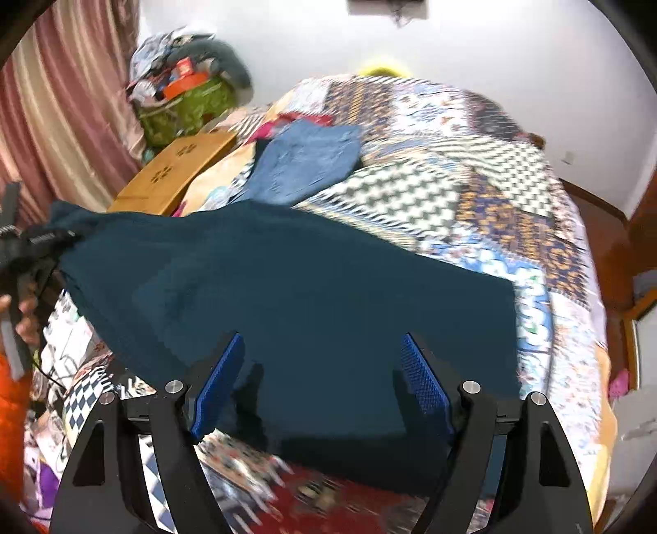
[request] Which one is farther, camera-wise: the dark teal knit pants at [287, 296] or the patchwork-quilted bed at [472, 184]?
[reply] The patchwork-quilted bed
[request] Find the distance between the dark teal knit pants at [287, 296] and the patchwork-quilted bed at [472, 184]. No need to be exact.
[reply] About 32 cm
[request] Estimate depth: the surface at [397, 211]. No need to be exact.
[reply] About 32 cm
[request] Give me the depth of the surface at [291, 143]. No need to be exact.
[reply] About 48 cm
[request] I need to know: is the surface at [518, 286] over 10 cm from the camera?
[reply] Yes
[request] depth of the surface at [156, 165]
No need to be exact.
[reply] About 69 cm
